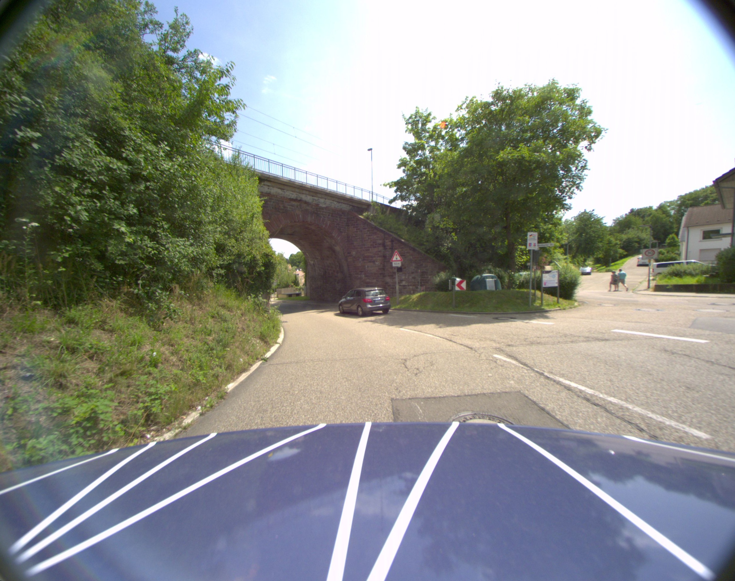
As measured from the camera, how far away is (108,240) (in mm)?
3646

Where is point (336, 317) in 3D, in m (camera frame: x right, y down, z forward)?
(-1.92, 1.47, 15.43)

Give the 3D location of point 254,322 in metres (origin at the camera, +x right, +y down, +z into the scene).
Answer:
(-3.68, 0.94, 8.33)

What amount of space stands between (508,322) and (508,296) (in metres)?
3.87

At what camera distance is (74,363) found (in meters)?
2.98

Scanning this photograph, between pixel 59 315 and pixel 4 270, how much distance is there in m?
0.74

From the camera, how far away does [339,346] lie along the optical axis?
7.73 metres

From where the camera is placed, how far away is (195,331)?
5.35 m

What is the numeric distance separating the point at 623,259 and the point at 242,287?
9132cm

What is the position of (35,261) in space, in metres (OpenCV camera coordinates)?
(-5.22, -0.49, 4.04)

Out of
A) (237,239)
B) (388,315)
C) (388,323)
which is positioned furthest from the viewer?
(388,315)

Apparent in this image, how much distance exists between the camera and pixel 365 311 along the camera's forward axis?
44.3 feet

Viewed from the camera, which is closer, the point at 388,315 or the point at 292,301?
the point at 388,315

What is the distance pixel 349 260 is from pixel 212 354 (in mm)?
18977

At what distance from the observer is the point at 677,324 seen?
766 cm

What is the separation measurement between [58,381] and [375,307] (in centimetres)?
1091

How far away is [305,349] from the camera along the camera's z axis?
768cm

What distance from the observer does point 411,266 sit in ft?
69.6

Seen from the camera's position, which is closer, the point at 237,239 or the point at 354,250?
the point at 237,239

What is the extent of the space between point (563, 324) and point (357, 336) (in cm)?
686

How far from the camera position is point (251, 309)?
29.3 feet

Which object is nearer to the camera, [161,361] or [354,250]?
[161,361]

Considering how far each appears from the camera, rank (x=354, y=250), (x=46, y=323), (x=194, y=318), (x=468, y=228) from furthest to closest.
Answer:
(x=354, y=250) → (x=468, y=228) → (x=194, y=318) → (x=46, y=323)
